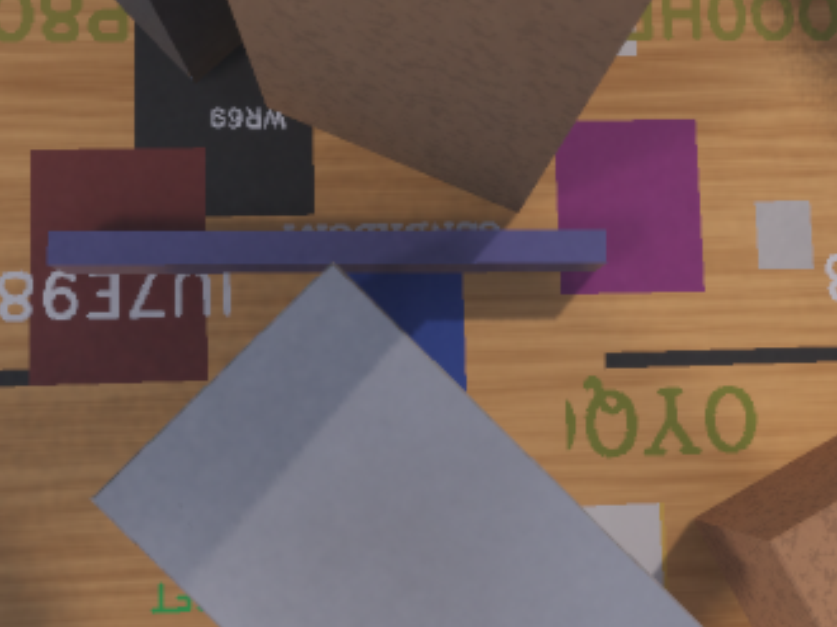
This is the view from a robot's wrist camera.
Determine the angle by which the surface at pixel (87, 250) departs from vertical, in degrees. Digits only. 89
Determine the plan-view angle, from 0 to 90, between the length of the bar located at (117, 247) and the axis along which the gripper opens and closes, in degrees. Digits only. 1
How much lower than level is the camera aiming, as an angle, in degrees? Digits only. 83
